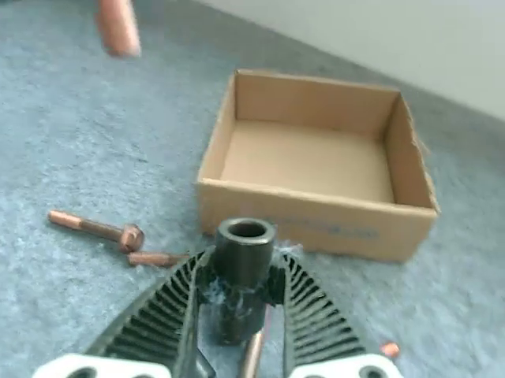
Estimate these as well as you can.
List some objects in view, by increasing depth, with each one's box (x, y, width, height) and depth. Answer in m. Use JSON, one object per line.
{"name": "copper bolt", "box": [380, 342, 20, 16], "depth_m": 0.213}
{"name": "copper bolt", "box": [128, 251, 61, 16], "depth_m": 0.244}
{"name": "copper bolt", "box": [48, 210, 96, 44], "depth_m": 0.244}
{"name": "cardboard box", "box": [196, 70, 243, 191], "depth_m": 0.325}

